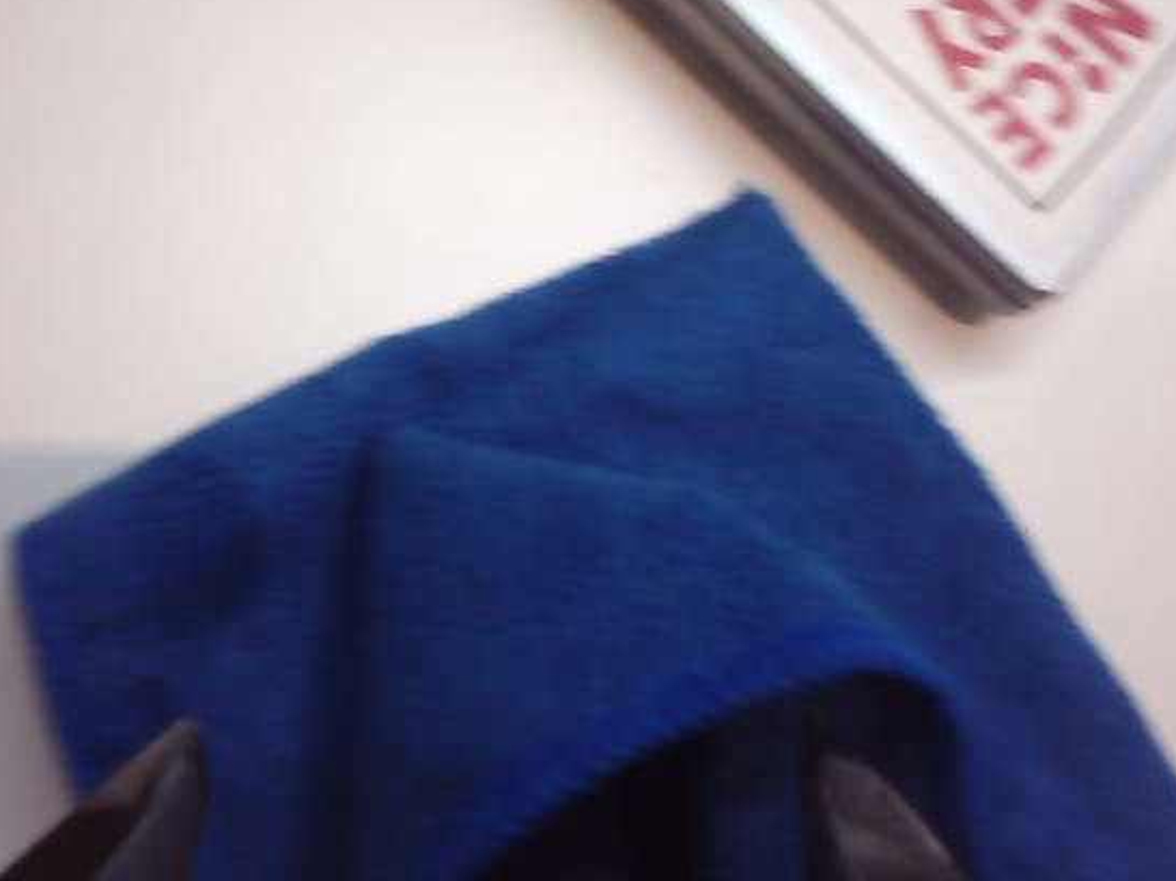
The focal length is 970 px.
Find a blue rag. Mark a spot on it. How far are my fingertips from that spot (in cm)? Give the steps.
Where the fingertips would meet: at (499, 758), depth ~ 9.5 cm
Blue rag: at (530, 595), depth ~ 11.6 cm
Forward = object depth - fingertip depth = 11.6 - 9.5 = 2.1 cm
Right of the fingertips ~ 0.2 cm
Down from the fingertips ~ -1.1 cm
Distance = sqrt(forward**2 + right**2 + down**2) = sqrt(2.1**2 + 0.2**2 + (-1.1)**2) = 2.4 cm
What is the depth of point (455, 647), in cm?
11.7
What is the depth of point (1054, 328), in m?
0.20
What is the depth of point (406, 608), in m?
0.12
